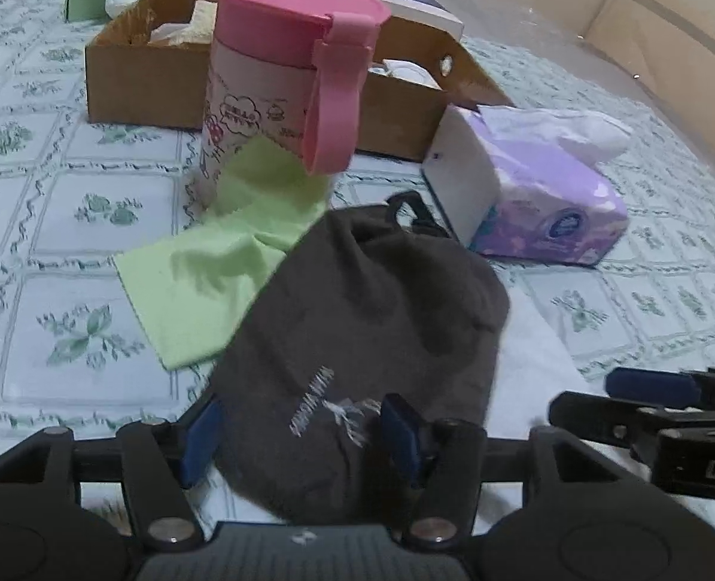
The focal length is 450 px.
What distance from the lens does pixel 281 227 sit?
215 millimetres

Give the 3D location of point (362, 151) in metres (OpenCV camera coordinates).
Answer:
(0.005, -0.108, 0.338)

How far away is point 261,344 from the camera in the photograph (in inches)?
7.03

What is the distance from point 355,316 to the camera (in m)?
0.194

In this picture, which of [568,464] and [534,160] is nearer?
[568,464]

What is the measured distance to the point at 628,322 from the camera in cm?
29.9

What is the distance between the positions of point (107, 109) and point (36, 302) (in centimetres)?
16.9

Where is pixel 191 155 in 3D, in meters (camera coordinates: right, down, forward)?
(-0.112, -0.093, 0.280)

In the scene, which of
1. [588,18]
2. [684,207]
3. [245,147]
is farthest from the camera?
[588,18]

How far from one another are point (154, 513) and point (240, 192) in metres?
0.190

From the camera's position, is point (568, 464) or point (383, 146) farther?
point (383, 146)

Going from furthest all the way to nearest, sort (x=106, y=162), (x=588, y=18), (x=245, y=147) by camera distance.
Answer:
(x=588, y=18) → (x=106, y=162) → (x=245, y=147)

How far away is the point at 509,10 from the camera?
44.23 inches

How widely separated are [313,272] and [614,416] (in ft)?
0.472

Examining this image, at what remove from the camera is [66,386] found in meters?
0.158

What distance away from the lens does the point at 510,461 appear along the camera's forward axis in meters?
0.092

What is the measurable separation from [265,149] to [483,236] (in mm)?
144

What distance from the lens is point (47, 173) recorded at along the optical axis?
9.02 inches

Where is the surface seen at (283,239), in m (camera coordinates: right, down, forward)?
(-0.035, -0.024, 0.211)

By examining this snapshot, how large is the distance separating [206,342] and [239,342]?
2.6 cm

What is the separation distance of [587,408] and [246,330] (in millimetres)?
146

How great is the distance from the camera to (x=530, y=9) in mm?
1238

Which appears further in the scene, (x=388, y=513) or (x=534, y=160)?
(x=534, y=160)
